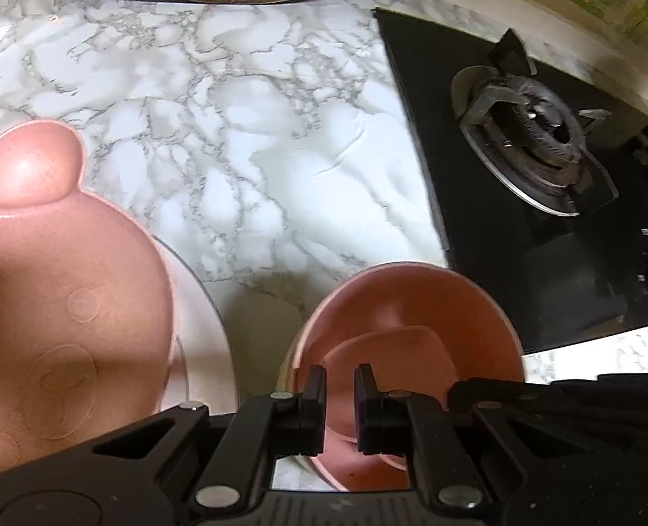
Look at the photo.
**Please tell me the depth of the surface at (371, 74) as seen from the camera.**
Around 37.9 centimeters.

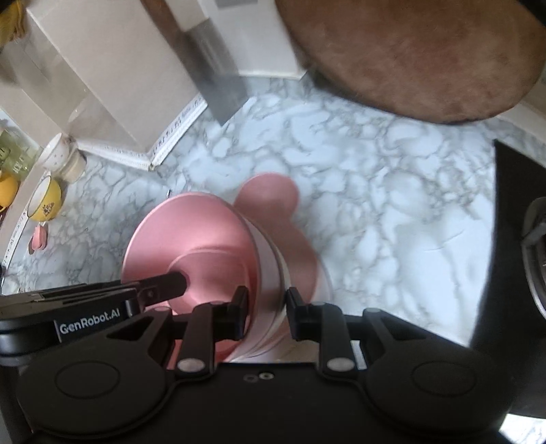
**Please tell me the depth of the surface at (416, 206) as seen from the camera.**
Around 29.2 centimeters.

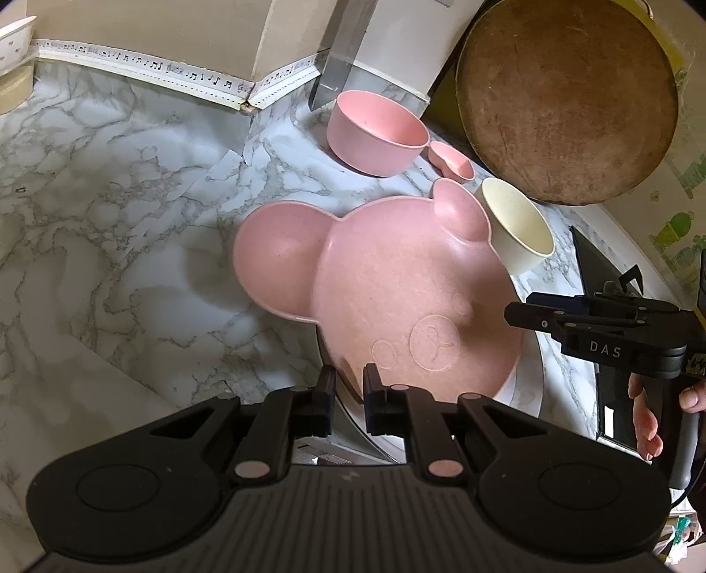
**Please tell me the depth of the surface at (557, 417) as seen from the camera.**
Around 28.0 centimeters.

